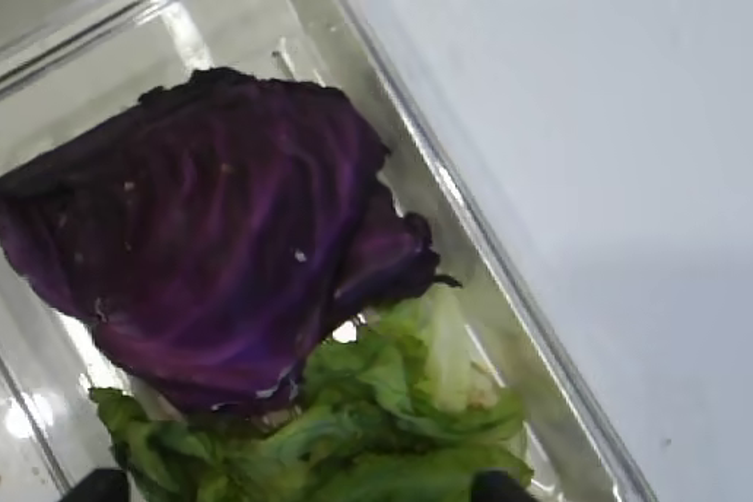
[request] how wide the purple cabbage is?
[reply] 105 millimetres.
